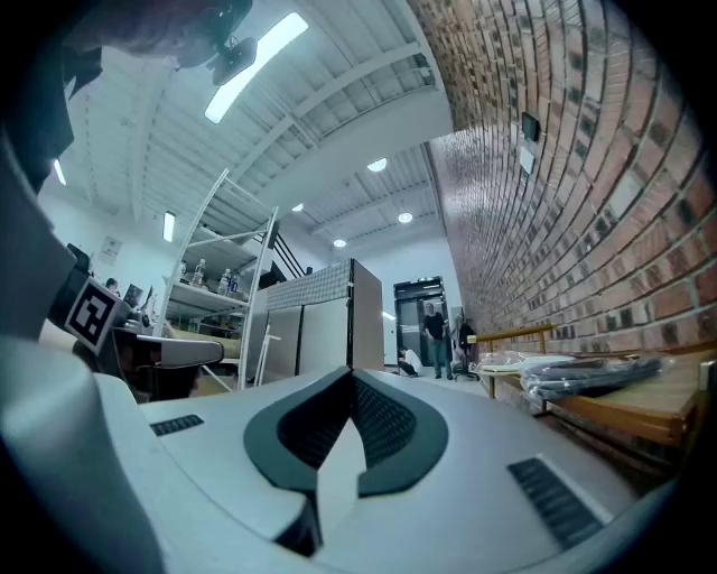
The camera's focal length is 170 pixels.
Of the two, the surface at [235, 359] and the surface at [362, 179], which is closest to the camera?
[1] the surface at [362, 179]
[2] the surface at [235, 359]
[2]

Which one is more distant from the lens: the surface at [338, 215] or the surface at [279, 373]?
[1] the surface at [279, 373]
[2] the surface at [338, 215]
[2]

The surface at [282, 321] vs the surface at [325, 127], which is nearer the lens?
[1] the surface at [325, 127]
[2] the surface at [282, 321]
[1]

I want to know how far the surface at [443, 297] is from the camera.
[1] 3.1 metres
[2] 5.4 metres
[3] 1.8 metres
[2]

Measure the surface at [362, 179] to the surface at [235, 359], straight line.
[1] 1.3 metres
[2] 2.7 metres
[3] 0.6 metres
[4] 5.9 metres
[4]

Tell me how far it is between the surface at [443, 297] and the surface at [279, 373].
[1] 5.3 metres
[2] 16.0 metres
[3] 27.6 metres
[4] 9.2 metres
[1]

